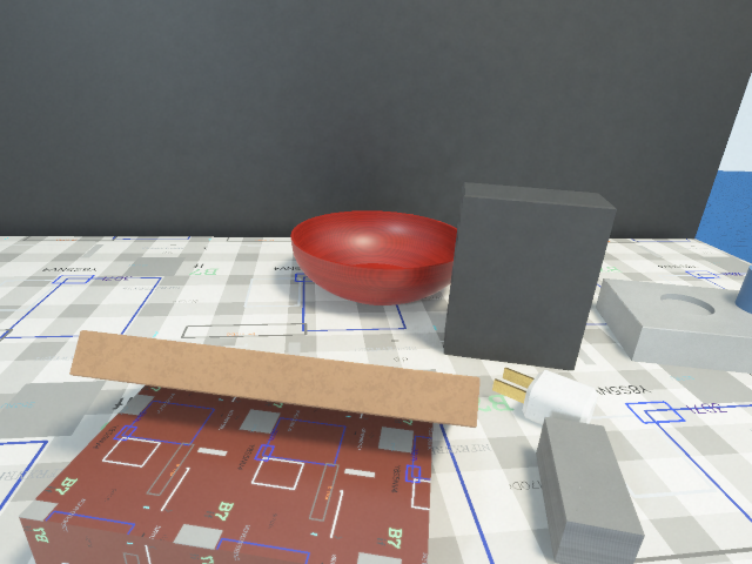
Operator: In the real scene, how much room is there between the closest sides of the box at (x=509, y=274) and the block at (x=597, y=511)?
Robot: 6.8 cm
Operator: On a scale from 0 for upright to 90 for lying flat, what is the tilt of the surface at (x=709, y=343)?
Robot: 0 degrees
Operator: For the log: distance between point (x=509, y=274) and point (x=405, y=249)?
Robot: 15.3 cm
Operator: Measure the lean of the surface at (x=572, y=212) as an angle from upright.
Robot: 1 degree
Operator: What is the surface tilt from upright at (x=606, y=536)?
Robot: 0 degrees
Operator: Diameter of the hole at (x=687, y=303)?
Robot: 3.0 cm
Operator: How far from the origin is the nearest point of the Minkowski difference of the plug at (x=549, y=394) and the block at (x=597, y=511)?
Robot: 1.0 cm
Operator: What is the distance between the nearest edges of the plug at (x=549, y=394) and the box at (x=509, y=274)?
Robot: 2.3 cm
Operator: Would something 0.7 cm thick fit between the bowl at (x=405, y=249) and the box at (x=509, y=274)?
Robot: yes
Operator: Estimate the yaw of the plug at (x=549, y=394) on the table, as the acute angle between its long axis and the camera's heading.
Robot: 55 degrees
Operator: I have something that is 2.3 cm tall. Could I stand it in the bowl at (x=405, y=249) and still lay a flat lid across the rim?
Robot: yes
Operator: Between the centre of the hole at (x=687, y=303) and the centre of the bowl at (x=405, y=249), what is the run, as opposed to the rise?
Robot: 19.9 cm
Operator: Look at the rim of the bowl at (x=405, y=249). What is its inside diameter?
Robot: 12.2 cm
